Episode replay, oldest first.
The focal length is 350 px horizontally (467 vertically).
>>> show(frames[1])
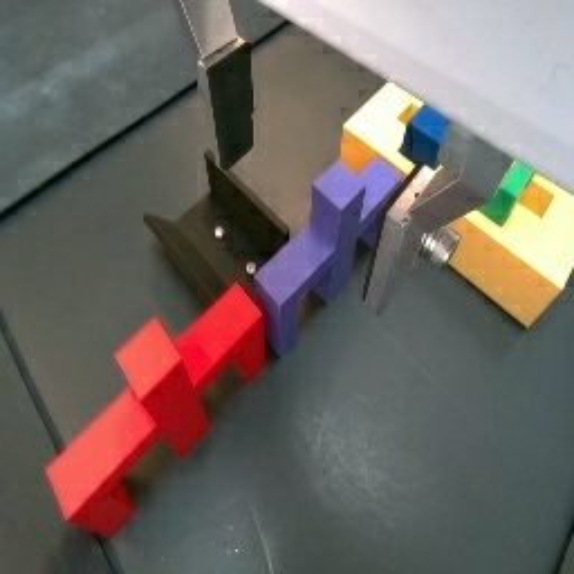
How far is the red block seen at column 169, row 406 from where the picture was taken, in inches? The camera is 9.0 in from the red block seen at column 169, row 406.
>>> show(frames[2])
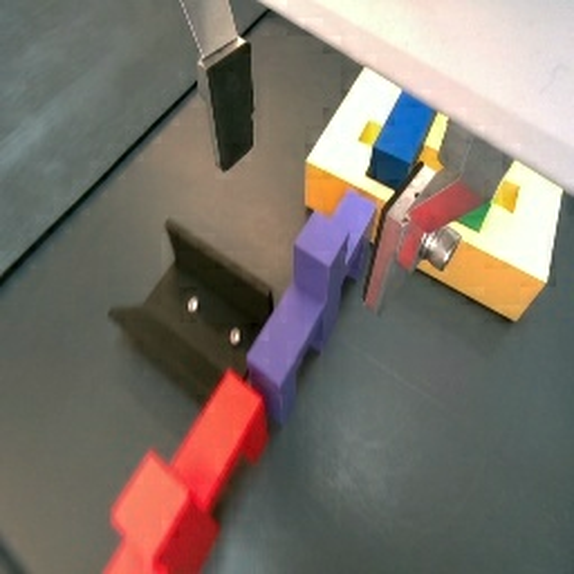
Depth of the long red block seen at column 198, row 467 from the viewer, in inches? Depth: 8.7 in.
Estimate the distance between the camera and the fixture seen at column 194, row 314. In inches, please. Somewhere near 13.3 in.
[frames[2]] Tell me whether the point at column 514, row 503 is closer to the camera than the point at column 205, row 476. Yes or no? No
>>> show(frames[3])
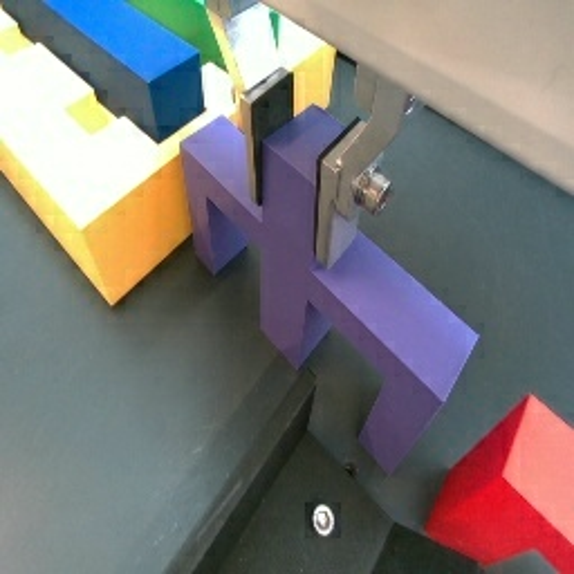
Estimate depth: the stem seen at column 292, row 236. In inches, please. Looks like 6.0 in.
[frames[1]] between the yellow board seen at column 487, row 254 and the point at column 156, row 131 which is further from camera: That's the point at column 156, row 131.
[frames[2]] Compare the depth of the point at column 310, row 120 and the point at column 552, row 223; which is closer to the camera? It looks like the point at column 552, row 223 is nearer.
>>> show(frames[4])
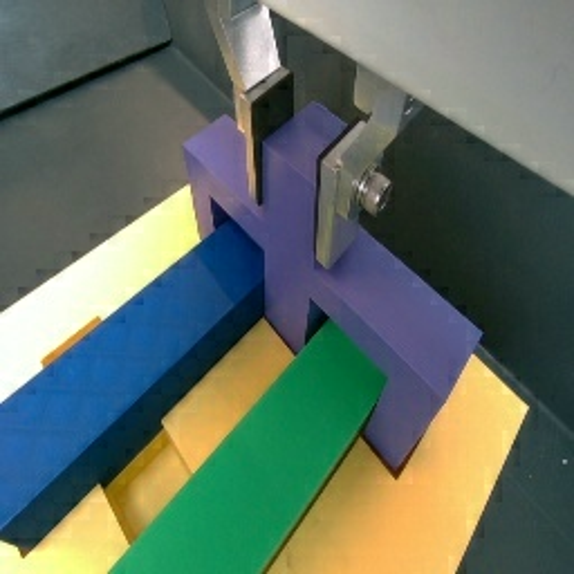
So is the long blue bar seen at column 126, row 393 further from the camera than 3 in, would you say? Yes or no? Yes
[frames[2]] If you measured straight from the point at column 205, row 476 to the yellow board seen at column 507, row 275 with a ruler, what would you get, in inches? It's about 11.0 in.
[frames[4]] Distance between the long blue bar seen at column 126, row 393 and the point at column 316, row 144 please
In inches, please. 4.4 in or so.
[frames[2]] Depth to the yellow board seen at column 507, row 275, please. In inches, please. That's 12.0 in.
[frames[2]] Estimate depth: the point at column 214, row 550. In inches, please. Roughly 10.2 in from the viewpoint.
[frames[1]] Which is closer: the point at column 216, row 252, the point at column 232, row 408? Closer: the point at column 232, row 408
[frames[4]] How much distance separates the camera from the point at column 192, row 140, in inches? It's roughly 7.4 in from the lens.
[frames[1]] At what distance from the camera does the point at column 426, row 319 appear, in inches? About 13.2 in from the camera.
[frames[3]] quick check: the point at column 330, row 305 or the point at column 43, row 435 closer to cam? The point at column 330, row 305 is nearer.
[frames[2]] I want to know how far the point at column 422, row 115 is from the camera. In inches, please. It's about 13.5 in away.
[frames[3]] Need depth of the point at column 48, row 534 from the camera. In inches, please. I'd estimate 6.1 in.
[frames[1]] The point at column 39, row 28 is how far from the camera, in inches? Maybe 15.5 in.
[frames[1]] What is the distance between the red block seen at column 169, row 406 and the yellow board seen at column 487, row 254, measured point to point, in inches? I get 11.5 in.
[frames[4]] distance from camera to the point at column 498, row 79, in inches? About 2.4 in from the camera.
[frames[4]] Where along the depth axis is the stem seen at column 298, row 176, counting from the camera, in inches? 5.0 in or so.
